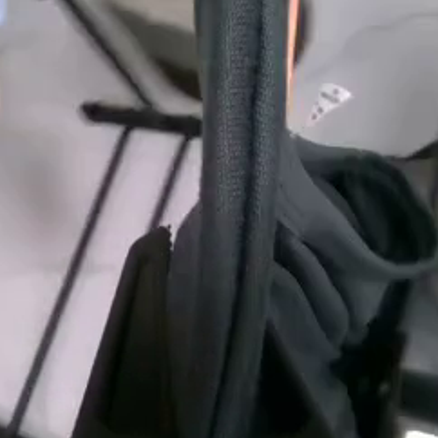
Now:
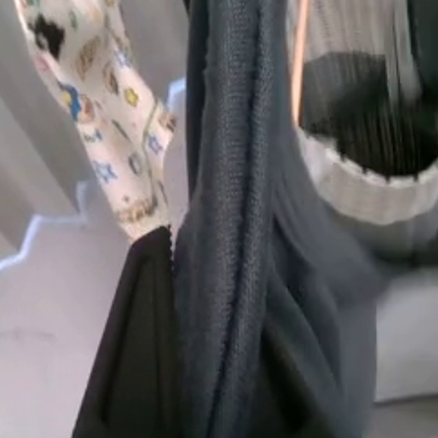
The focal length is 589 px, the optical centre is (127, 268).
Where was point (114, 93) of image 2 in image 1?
out of view
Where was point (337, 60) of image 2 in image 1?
out of view
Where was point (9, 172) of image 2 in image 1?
out of view
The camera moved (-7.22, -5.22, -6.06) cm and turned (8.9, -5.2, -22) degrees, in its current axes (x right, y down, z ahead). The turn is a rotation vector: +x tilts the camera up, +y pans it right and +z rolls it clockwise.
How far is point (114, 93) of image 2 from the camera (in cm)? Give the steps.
In image 1: out of view, so can't triangulate
Depth ≈ 72.1 cm
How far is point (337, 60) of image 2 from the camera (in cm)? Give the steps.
In image 1: out of view, so can't triangulate
Depth ≈ 122.3 cm
